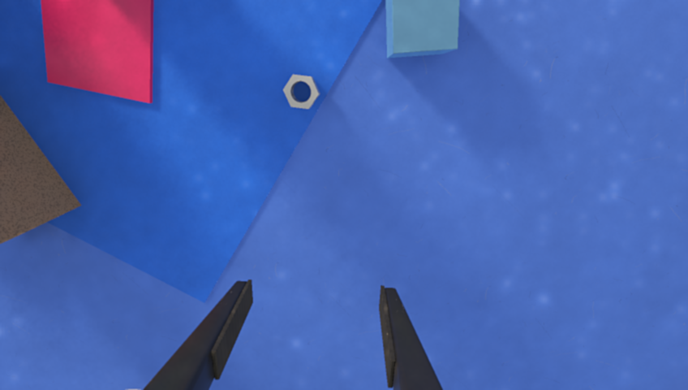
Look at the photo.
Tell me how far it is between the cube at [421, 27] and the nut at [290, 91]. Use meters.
0.084 m

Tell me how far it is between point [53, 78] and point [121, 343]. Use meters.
0.216 m

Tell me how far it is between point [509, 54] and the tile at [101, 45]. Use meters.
0.254 m

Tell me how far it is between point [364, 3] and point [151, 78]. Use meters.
0.143 m

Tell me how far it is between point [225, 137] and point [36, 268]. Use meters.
0.196 m

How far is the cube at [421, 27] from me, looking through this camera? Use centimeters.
17.2 cm

